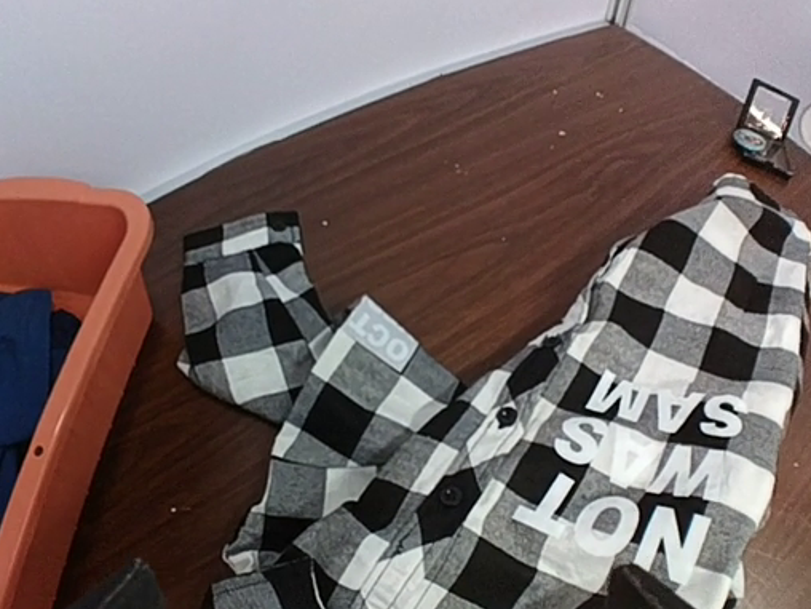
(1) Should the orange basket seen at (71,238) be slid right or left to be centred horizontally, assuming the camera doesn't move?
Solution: Right.
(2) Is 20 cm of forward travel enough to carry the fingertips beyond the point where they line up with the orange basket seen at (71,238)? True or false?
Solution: False.
